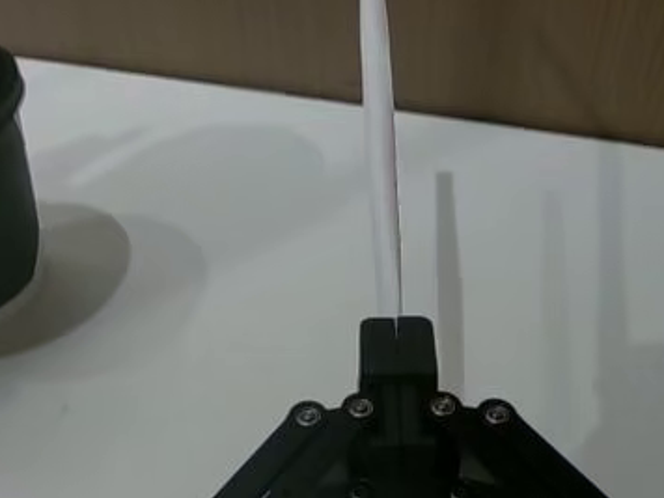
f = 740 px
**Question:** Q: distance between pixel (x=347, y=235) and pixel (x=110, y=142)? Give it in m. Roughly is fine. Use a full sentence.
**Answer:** The Euclidean distance from pixel (x=347, y=235) to pixel (x=110, y=142) measures 0.13 m.

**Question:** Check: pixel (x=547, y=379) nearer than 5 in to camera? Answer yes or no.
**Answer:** no

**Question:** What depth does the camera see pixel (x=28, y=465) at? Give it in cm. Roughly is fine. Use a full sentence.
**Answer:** Along the camera's viewing axis, pixel (x=28, y=465) is 23 cm out.

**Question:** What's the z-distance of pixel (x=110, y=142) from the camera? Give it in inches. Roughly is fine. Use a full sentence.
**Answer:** In camera coordinates, pixel (x=110, y=142) has a depth of 14 in.

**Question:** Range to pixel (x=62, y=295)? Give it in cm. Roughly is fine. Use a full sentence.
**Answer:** Relative to the camera, pixel (x=62, y=295) sits at a depth of 28 cm.

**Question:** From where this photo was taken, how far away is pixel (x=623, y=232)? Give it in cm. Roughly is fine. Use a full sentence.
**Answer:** Pixel (x=623, y=232) appears at a camera distance of 30 cm.

